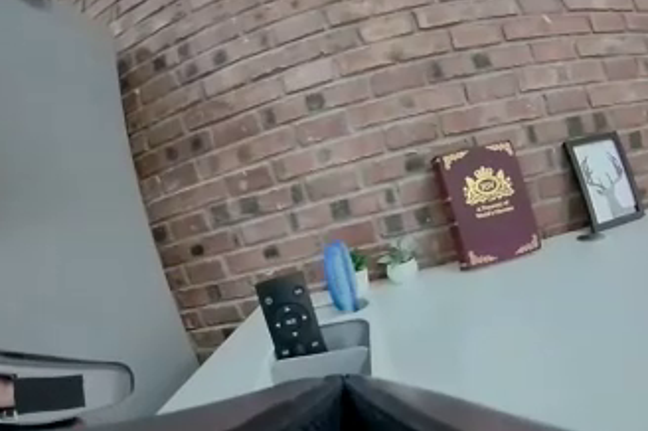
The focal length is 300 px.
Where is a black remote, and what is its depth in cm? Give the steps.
Position in the image: (287, 313)
Endpoints: (267, 324), (312, 310)
Span in the image = √((312 - 267)² + (324 - 310)²) = 47 px
Physical span ≈ 4.1 cm
Depth = focal length · physical span / span in the image = 300 · 4.1 / 47 = 26.2 cm
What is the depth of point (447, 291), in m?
0.490
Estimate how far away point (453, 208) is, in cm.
54.3
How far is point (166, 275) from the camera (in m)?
0.720
